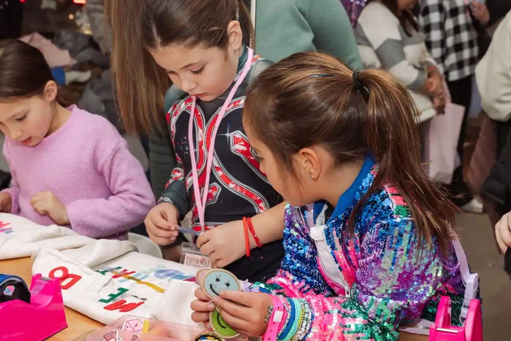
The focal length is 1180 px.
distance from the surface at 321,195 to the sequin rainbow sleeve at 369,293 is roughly seventeen centimetres
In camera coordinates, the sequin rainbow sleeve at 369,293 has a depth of one hundred sixty-eight centimetres.
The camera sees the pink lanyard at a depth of two hundred four centimetres.
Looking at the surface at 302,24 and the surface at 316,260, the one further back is the surface at 302,24.
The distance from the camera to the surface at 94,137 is two hundred thirty-seven centimetres.
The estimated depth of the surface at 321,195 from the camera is one hundred seventy-four centimetres.
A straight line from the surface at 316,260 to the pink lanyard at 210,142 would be thirty-six centimetres long.
